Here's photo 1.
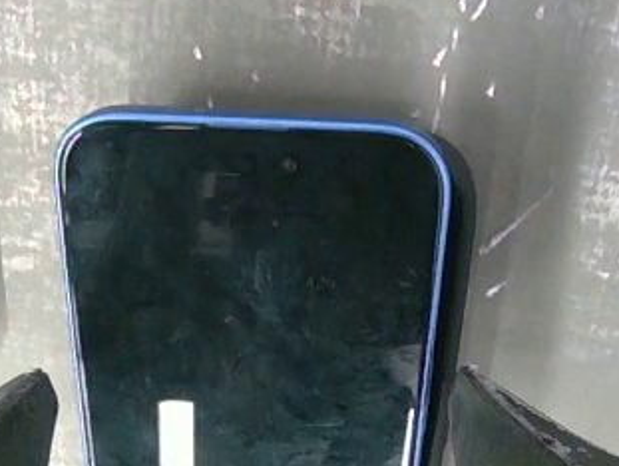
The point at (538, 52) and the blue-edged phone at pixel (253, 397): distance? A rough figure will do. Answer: Straight line: 8 centimetres.
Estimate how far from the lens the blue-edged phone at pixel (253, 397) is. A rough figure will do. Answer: Roughly 15 centimetres.
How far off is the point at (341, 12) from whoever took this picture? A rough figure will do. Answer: It's roughly 15 centimetres from the lens.
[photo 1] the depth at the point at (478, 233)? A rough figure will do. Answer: Around 16 centimetres.
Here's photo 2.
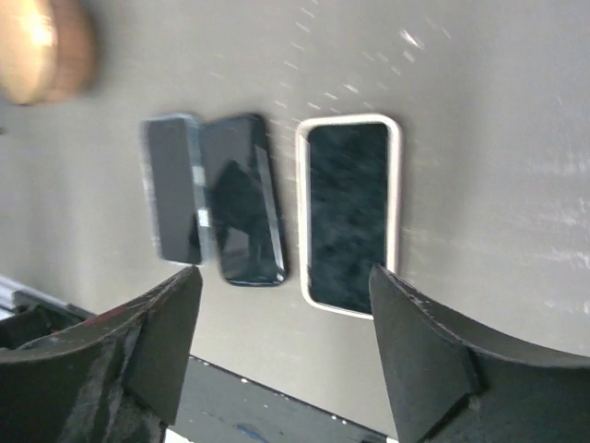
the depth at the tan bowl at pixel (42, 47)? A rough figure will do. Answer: Somewhere near 34 centimetres.
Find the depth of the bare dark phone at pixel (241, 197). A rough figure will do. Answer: 32 centimetres.
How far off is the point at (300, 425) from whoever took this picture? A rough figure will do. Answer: Approximately 35 centimetres.
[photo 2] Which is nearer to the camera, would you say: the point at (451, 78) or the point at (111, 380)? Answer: I'd say the point at (111, 380).
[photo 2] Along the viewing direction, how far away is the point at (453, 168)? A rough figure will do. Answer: Depth: 24 centimetres.
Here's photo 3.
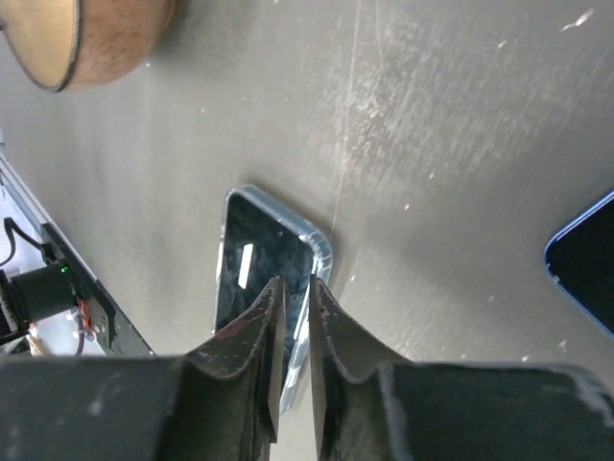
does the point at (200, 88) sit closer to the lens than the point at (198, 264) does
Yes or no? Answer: yes
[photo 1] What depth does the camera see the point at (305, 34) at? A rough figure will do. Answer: It's 15 centimetres away.
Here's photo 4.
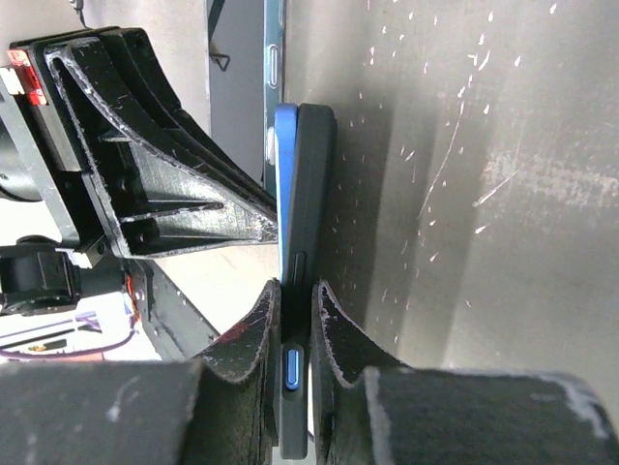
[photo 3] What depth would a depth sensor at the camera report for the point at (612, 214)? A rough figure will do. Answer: The depth is 11 centimetres.
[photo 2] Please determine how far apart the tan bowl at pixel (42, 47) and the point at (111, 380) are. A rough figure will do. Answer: 38 centimetres
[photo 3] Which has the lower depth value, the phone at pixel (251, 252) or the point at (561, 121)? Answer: The closer one is the point at (561, 121).
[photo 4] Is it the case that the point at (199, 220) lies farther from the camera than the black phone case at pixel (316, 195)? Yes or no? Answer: yes
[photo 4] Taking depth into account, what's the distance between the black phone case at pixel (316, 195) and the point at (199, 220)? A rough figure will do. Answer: Somewhere around 9 centimetres.
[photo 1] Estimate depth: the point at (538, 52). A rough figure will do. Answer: Around 15 centimetres.
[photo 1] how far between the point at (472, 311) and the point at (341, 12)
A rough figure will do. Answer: approx 7 centimetres
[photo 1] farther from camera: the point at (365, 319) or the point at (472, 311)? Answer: I think the point at (472, 311).
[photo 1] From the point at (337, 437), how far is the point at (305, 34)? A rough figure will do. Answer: 8 centimetres
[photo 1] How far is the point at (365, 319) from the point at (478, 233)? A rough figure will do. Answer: 3 centimetres or so.
